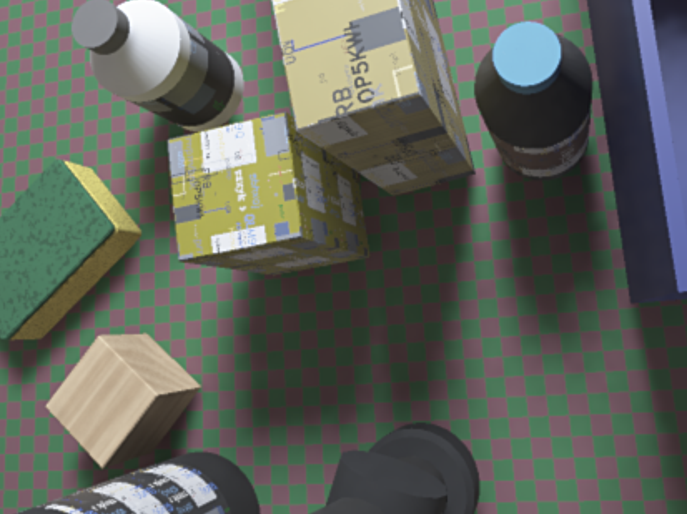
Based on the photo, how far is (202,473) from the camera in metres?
0.479

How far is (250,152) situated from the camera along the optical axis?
0.387 metres

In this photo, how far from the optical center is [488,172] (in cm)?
47.9

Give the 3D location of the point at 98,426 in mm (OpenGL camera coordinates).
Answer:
(-152, -104, -484)

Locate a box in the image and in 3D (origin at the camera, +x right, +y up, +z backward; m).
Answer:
(263, 200), at (-0.041, 0.030, -0.383)

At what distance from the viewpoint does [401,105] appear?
315 mm

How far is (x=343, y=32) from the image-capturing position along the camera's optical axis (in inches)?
12.58

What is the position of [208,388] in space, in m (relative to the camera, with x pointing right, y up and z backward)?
(-0.092, -0.089, -0.527)

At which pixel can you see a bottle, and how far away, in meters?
(158, 62), 0.445 meters

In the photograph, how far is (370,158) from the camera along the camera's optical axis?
0.392 metres

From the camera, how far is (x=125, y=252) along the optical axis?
553mm

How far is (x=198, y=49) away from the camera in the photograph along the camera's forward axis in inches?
18.63
